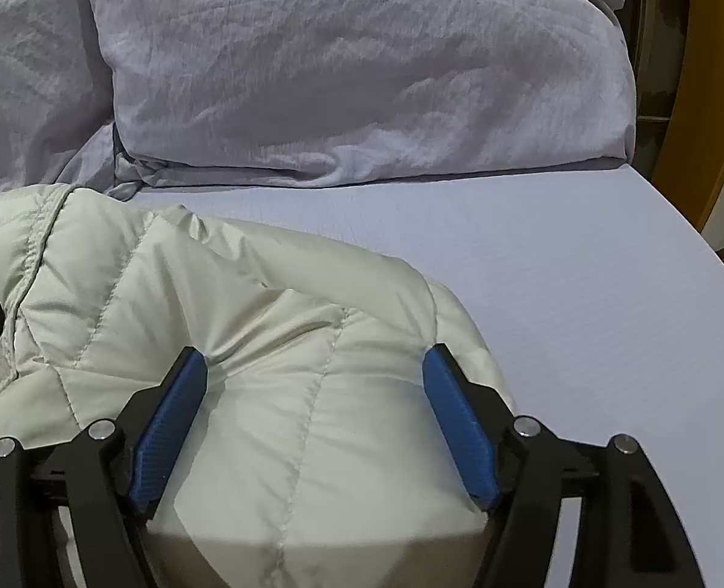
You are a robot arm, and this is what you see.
- depth to the surface at <54, 122>: 25.1 cm
- point-to-point distance the surface at <318, 435>–the surface at <310, 308>: 4.1 cm
- lens-to-surface at <318, 435> distance: 9.4 cm
- the surface at <627, 180> camera depth: 31.1 cm
- est. distance the surface at <627, 180> to the surface at <431, 300>: 33.2 cm
